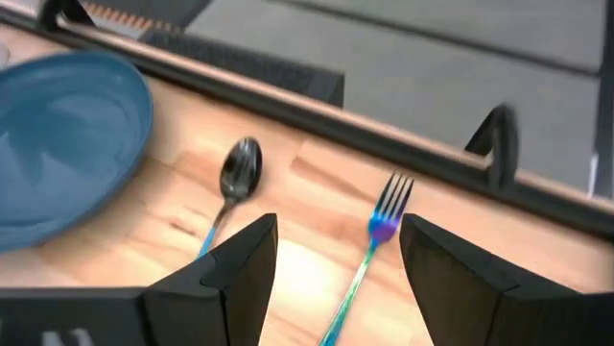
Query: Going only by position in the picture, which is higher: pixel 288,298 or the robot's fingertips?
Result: The robot's fingertips
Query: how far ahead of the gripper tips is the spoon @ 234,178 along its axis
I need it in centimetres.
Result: 18.4 centimetres
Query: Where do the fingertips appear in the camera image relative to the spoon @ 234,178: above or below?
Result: Below
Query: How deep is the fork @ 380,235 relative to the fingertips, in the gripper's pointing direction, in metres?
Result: 0.146 metres
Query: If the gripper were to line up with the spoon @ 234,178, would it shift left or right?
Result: Left
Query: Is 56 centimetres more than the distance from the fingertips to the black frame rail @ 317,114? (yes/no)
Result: Yes
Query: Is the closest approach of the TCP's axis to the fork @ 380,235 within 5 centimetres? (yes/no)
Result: No
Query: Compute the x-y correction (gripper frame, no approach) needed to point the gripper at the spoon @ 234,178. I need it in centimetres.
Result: Left 8.3 centimetres / down 5.4 centimetres
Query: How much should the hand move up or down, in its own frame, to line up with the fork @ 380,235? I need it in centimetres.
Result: Down 9.4 centimetres
